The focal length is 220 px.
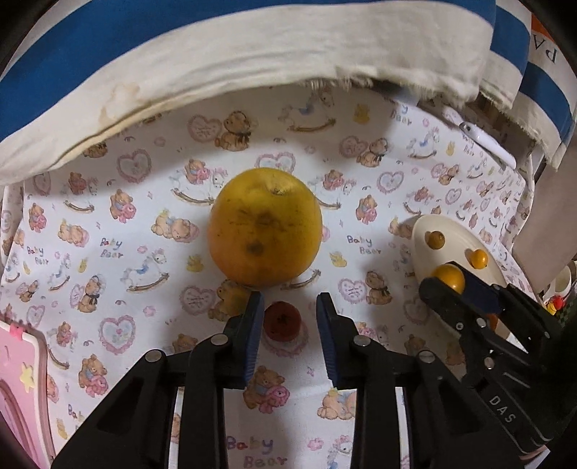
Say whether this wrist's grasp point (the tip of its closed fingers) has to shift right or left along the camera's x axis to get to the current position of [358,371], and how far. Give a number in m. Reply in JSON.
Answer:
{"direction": "right", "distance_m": 0.025}

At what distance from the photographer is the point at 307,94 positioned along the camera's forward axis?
0.472 ft

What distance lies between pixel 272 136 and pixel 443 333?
0.246m

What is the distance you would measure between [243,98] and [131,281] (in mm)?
174

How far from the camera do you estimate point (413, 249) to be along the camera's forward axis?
200mm

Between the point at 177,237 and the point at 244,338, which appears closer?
the point at 244,338

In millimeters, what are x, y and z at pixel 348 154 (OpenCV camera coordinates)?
(58, -82, 193)

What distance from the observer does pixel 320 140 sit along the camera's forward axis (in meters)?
0.177

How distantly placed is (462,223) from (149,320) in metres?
0.453

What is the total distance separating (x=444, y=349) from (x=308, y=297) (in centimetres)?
14.8

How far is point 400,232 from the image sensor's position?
0.836 feet

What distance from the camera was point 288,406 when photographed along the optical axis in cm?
11.6

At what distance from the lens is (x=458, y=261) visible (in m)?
0.233

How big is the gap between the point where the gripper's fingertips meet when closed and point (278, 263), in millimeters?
22

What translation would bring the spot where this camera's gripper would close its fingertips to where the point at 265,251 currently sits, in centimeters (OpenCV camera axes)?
(-1.3, -2.8, 0.1)

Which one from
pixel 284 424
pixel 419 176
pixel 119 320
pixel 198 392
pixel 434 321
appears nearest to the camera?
pixel 198 392

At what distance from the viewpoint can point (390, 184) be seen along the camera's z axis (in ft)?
0.753

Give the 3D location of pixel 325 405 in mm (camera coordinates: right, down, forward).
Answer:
(26, 112, 119)

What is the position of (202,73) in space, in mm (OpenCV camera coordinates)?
(-40, -79, 77)

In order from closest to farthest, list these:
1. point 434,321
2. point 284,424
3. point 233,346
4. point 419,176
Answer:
point 233,346, point 284,424, point 434,321, point 419,176

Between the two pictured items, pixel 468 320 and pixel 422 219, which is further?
pixel 422 219

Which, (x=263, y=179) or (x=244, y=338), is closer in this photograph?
(x=244, y=338)

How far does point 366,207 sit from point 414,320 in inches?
5.34

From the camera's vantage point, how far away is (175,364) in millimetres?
65

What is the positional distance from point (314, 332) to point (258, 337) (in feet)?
0.244

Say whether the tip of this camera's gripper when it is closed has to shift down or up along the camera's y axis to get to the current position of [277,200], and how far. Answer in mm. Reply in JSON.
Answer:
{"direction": "up", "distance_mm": 60}

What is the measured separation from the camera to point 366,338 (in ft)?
0.256
